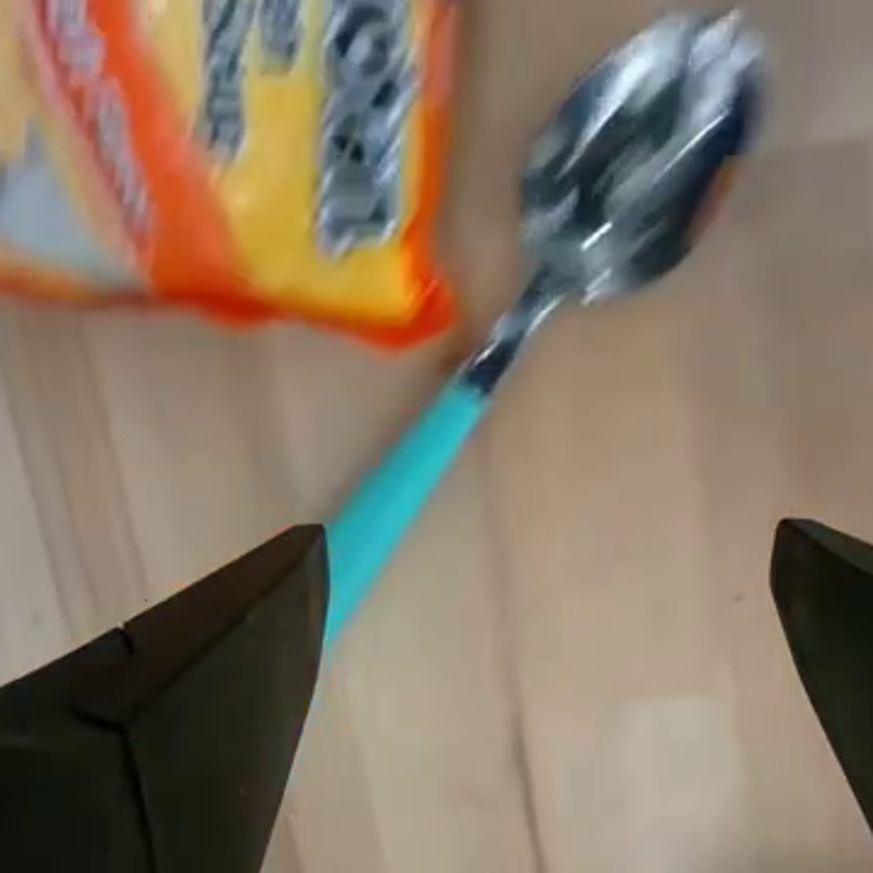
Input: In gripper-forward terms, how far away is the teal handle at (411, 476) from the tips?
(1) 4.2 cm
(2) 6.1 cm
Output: (2)
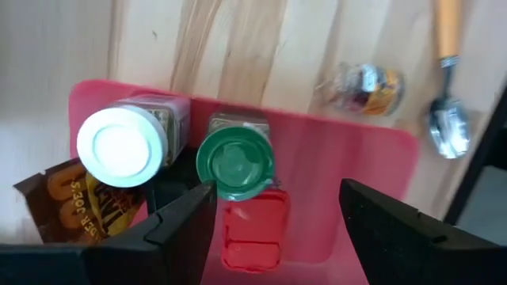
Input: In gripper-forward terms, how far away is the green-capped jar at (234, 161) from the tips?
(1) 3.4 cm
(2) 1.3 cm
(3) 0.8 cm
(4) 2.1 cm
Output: (1)
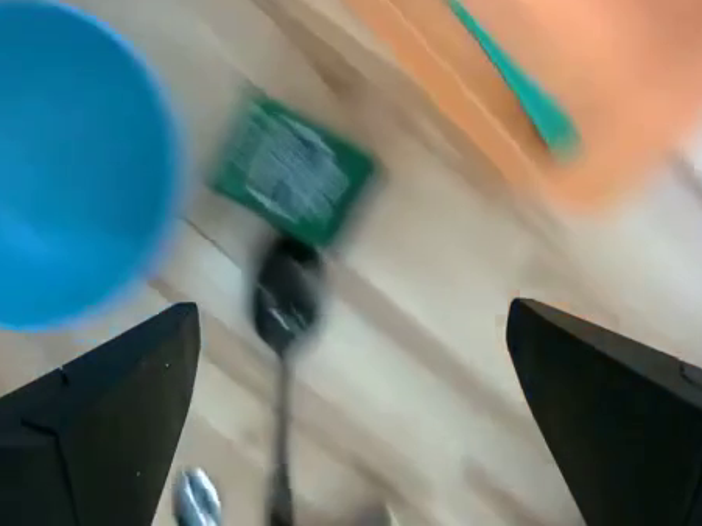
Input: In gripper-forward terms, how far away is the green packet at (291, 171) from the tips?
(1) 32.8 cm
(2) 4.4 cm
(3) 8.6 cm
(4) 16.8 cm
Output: (4)
